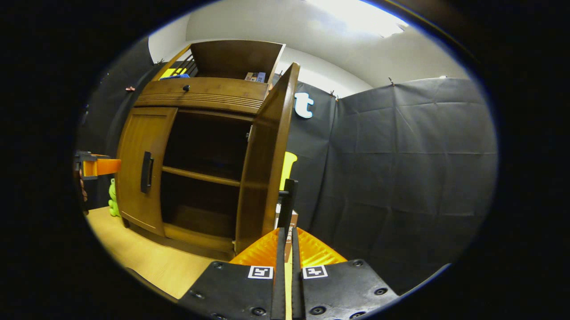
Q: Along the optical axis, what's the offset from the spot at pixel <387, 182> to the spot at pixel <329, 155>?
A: By about 47.8 cm.
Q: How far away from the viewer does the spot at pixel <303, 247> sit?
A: About 9.1 cm.
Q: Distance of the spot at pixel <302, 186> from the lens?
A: The spot at pixel <302, 186> sits about 111.2 cm away.
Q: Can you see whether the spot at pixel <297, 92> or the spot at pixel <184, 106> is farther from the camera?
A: I'd go with the spot at pixel <297, 92>.
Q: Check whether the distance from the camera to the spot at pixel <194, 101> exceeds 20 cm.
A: Yep.
